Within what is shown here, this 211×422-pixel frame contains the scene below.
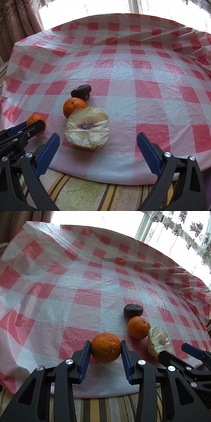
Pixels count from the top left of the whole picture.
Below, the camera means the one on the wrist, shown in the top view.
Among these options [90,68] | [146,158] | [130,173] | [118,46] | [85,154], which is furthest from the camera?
[118,46]

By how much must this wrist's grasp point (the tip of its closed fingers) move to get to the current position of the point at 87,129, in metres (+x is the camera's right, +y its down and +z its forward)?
(-0.015, -0.007, -0.004)

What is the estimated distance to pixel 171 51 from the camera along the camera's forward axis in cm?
35.0

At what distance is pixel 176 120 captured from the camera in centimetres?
14.5

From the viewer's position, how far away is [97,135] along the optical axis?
0.406 feet

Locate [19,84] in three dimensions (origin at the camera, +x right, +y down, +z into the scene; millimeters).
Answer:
(-328, -83, 275)

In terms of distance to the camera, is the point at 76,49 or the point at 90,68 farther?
the point at 76,49

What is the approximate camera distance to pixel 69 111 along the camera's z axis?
15.0 centimetres

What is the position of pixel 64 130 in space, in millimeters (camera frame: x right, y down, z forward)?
(-72, 44, 161)

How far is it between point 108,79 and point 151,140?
0.17m

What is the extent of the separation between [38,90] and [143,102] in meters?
0.29

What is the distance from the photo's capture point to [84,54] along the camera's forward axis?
0.37m

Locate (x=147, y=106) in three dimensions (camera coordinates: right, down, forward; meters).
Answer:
(0.077, 0.001, 0.172)

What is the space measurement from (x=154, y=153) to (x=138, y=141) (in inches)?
1.35

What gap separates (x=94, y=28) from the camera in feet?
1.39

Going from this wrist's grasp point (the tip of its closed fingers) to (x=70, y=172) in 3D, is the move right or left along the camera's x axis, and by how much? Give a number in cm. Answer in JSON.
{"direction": "left", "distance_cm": 4.1}

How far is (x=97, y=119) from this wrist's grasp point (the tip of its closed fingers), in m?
0.02

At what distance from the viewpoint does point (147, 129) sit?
0.478ft

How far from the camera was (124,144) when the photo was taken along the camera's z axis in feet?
0.44

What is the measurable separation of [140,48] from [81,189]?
1.587 feet

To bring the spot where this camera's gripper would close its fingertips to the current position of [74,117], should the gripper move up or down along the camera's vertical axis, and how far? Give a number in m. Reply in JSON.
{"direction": "up", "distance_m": 0.022}

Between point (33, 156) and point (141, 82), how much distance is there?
23.1 cm

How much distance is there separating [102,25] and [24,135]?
573 mm

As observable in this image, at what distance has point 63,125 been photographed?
16.7cm

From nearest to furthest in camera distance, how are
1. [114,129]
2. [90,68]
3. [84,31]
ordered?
[114,129]
[90,68]
[84,31]

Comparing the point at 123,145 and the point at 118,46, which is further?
the point at 118,46
